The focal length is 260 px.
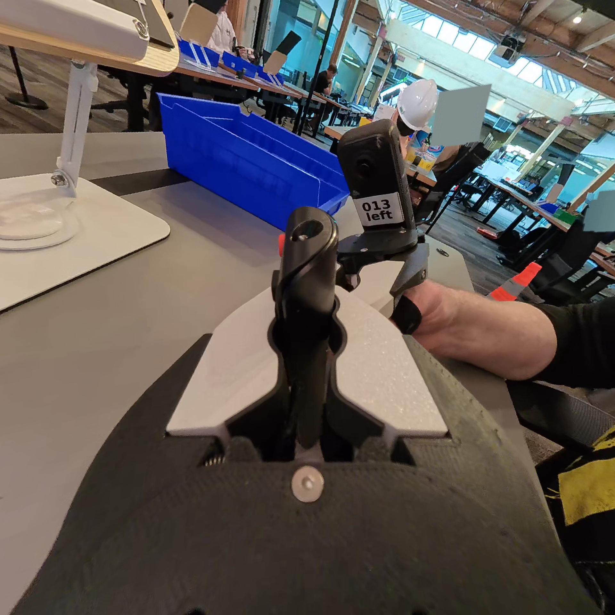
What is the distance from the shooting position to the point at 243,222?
1.338 ft

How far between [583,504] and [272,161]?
0.527 metres

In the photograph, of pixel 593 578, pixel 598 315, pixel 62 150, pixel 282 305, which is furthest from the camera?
pixel 598 315

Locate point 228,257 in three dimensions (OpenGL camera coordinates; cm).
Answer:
(-10.1, 6.4, -33.1)

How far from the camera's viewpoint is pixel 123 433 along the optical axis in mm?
62

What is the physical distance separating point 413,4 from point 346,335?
25.867ft

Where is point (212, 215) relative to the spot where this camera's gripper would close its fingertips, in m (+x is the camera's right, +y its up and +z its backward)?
(-0.145, 0.129, -0.247)

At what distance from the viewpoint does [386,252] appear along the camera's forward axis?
19.6 cm

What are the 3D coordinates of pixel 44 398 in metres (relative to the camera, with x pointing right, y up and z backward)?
(-0.165, -0.057, -0.162)

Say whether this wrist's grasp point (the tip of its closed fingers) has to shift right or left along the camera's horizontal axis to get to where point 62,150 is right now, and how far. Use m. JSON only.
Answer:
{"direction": "left", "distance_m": 0.255}

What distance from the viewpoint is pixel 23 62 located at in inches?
107.66

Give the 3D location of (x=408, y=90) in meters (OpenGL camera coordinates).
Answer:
(0.535, 1.147, -1.366)

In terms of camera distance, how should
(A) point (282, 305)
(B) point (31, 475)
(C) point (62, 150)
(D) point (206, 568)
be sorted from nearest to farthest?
(D) point (206, 568) → (A) point (282, 305) → (B) point (31, 475) → (C) point (62, 150)

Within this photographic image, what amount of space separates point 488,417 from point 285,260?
0.237 ft

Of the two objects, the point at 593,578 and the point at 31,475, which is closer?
the point at 31,475

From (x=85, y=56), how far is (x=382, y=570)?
1.071 feet

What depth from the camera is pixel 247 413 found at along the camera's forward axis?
6.6 cm

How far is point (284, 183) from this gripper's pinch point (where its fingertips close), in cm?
29.4

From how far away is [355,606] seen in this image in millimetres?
36

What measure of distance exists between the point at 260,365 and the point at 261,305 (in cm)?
3.4

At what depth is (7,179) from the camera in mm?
284

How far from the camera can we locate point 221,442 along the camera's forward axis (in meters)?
0.062

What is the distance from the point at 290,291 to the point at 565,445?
1.449ft

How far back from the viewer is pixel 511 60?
4.898 m

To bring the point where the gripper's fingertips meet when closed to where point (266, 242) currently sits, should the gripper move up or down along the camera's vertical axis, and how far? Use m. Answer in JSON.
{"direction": "up", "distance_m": 0.088}

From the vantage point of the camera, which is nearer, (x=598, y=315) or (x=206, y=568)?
(x=206, y=568)

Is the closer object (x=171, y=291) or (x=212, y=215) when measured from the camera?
(x=171, y=291)
